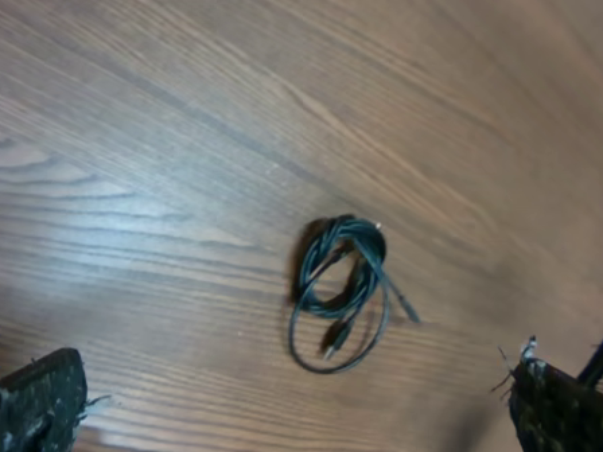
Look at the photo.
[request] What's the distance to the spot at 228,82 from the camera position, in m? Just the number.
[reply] 0.401
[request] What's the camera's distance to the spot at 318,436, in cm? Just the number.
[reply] 44.8
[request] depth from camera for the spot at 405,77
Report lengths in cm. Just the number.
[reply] 51.4
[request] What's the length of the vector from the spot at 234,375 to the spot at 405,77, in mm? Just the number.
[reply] 380
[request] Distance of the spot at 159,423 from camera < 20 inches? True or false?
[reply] True
